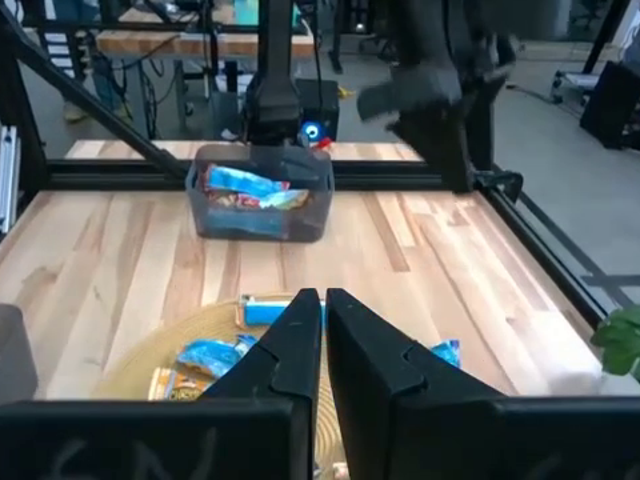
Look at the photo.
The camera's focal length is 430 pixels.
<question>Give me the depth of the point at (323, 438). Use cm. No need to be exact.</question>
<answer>About 37cm.</answer>
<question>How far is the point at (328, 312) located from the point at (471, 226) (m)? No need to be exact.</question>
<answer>About 0.62m.</answer>
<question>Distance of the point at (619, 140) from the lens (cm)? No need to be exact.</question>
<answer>About 313cm.</answer>
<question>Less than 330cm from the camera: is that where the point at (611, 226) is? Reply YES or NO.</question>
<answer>YES.</answer>
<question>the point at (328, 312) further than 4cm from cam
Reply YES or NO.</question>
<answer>YES.</answer>
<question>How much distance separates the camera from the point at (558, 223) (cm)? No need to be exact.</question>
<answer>About 232cm.</answer>
